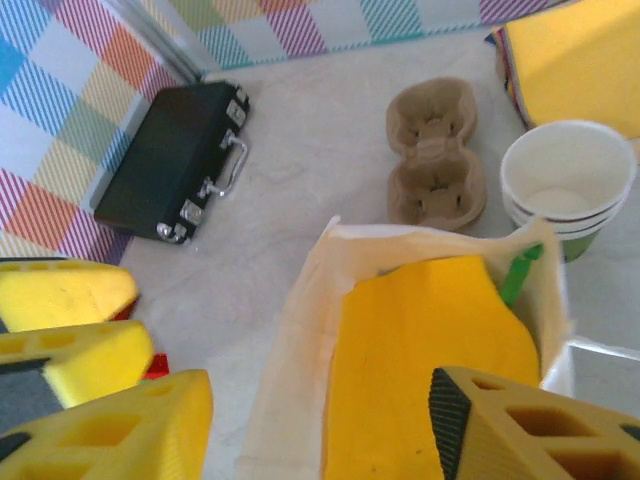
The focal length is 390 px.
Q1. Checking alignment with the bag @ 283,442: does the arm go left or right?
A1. left

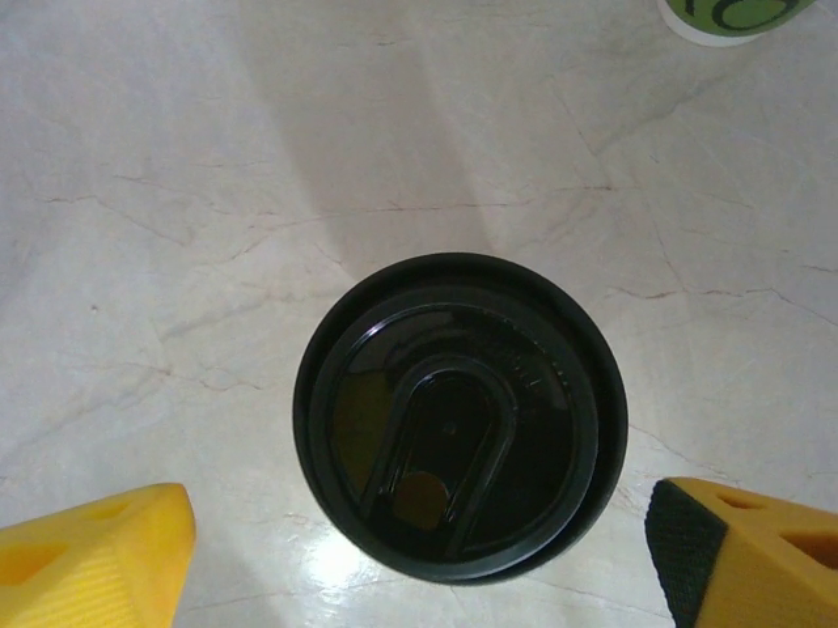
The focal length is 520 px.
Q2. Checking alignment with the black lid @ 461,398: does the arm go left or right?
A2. right

